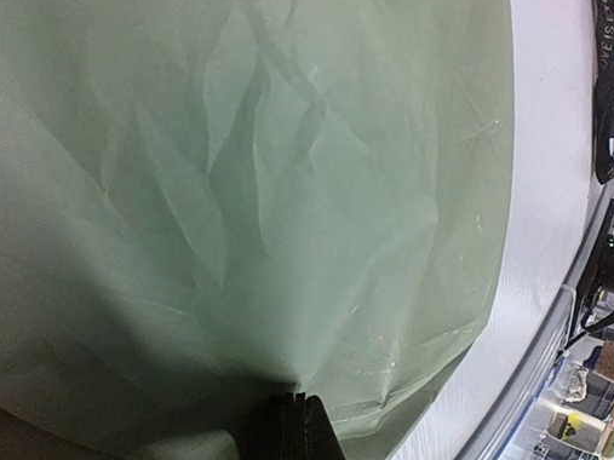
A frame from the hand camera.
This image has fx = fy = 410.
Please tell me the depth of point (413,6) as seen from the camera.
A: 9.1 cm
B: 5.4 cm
A
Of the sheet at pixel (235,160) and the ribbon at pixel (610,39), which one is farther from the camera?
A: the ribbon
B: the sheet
A
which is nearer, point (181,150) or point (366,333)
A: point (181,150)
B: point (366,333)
A
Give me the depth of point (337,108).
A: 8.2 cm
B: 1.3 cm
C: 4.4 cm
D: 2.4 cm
A
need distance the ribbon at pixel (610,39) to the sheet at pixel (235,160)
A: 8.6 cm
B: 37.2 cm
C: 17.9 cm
B
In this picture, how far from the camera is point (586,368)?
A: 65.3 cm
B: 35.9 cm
A
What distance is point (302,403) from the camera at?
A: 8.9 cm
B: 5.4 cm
A
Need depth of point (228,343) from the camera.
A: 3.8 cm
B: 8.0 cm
B
